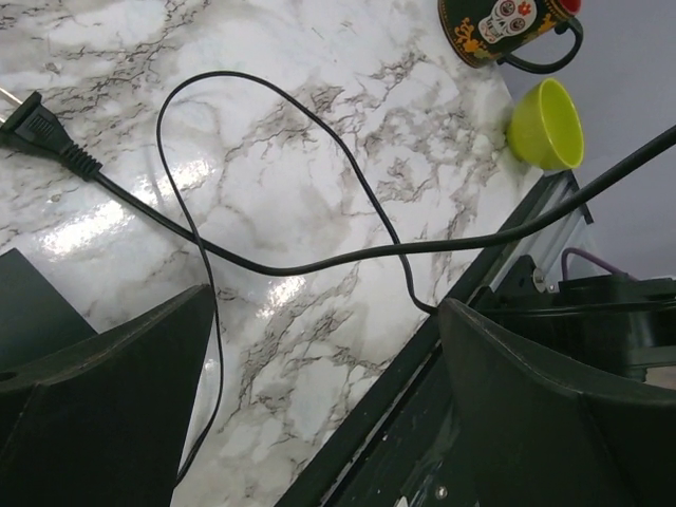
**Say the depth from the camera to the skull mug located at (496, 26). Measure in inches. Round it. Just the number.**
17

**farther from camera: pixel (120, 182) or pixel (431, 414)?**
pixel (431, 414)

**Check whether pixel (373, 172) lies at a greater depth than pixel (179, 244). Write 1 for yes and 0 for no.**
1

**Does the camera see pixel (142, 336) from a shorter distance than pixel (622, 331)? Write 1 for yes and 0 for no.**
1

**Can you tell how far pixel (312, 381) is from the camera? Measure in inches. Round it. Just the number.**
11

